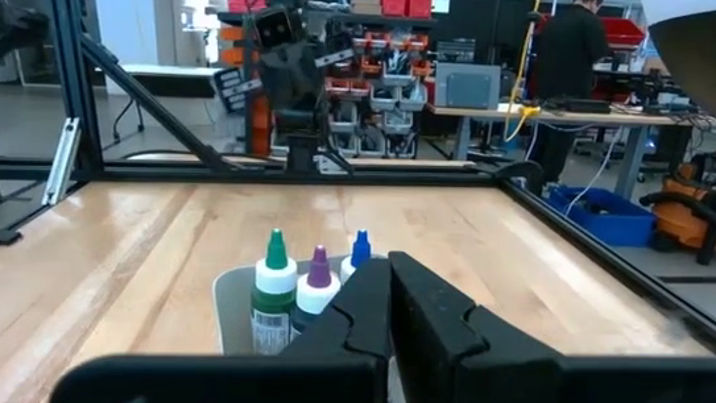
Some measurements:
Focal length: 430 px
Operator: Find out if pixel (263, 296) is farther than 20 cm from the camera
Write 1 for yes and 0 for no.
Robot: 1
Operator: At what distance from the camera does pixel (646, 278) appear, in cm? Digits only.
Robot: 47.4
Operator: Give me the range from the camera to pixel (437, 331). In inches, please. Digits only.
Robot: 2.7
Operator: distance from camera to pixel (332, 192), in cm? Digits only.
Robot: 72.5
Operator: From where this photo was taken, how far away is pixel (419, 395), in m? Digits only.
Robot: 0.078
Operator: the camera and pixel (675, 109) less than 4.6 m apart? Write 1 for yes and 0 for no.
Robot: 1
